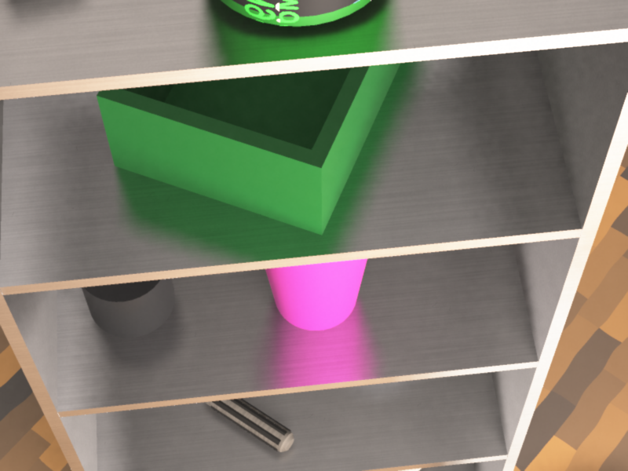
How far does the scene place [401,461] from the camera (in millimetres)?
853

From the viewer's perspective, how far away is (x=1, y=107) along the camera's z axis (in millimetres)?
638

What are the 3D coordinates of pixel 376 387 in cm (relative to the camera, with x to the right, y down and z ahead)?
(4.3, 10.5, 88.1)

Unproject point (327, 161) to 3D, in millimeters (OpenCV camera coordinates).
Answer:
(6, -33, 562)

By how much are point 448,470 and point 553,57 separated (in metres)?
0.467

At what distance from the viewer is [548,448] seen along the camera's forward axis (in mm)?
1019

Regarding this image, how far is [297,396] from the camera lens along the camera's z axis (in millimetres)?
878

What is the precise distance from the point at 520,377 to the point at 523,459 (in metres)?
0.249

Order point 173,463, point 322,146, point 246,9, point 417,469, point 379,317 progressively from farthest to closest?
point 417,469 → point 173,463 → point 379,317 → point 322,146 → point 246,9

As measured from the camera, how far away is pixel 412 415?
86.9 cm

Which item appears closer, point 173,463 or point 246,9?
point 246,9

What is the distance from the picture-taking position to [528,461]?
1014mm

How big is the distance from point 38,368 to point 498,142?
10.49 inches

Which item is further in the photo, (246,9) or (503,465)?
(503,465)

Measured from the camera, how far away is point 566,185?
615 mm

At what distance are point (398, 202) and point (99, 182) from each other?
0.146 m

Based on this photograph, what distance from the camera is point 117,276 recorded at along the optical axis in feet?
1.946
